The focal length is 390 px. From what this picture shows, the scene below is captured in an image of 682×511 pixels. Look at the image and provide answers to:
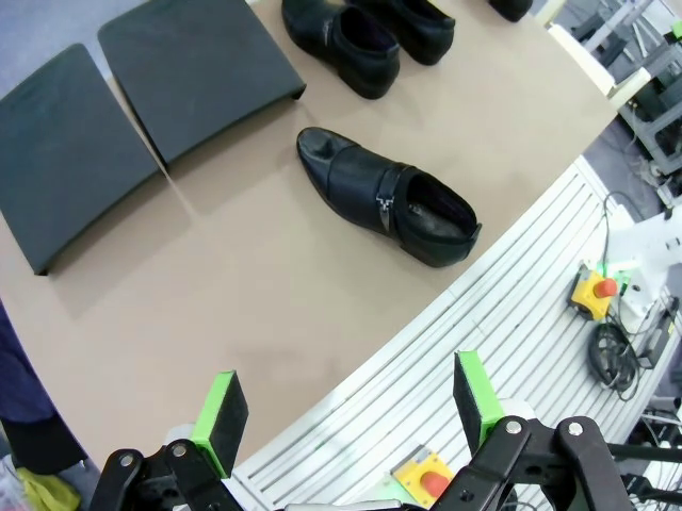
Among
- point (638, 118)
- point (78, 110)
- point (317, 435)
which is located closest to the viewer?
point (78, 110)

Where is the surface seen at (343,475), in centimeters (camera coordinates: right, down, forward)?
(0.2, 35.2, 57.1)

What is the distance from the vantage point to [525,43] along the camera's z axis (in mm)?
690

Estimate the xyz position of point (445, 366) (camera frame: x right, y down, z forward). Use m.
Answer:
(0.180, 0.183, 0.643)

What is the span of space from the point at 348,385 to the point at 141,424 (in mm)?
329

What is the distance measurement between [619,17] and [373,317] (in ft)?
8.03

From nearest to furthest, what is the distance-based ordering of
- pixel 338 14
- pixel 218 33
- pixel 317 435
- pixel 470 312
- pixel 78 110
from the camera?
1. pixel 78 110
2. pixel 218 33
3. pixel 338 14
4. pixel 317 435
5. pixel 470 312

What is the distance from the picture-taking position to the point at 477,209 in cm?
56.3

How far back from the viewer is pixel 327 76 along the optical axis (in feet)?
1.88

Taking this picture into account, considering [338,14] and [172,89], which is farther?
[338,14]

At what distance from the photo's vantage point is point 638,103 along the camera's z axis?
177.1cm

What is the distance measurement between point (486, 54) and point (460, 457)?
2.497 feet

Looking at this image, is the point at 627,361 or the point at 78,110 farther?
the point at 627,361

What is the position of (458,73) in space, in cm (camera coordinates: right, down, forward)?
(21.0, -34.0, 62.5)

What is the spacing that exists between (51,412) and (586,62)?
1926 millimetres

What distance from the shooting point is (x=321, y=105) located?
1.830ft

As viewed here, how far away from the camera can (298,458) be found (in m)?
0.57

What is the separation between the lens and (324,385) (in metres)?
0.47

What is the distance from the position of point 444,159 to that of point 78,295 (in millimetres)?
570

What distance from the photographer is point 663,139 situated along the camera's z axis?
70.61 inches

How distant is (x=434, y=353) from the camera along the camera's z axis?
0.64m

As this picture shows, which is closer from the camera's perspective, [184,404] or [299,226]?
[184,404]

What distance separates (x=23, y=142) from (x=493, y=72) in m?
0.79
